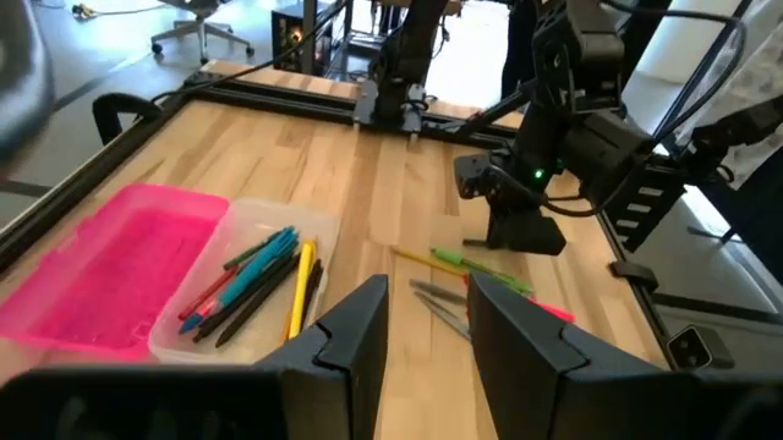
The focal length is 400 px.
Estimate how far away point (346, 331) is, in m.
0.071
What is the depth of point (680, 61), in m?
3.877
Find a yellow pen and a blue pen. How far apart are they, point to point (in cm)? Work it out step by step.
Yellow pen: pixel (308, 249), depth ≈ 46.8 cm
Blue pen: pixel (286, 240), depth ≈ 47.4 cm
Difference across the image ≈ 3.0 cm
Depth difference = 47.4 - 46.8 = 0.6 cm
Distance = sqrt(difference across the image^2 + depth difference^2) = sqrt(3.0^2 + 0.6^2) = 3.1 cm
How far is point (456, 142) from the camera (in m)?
0.755
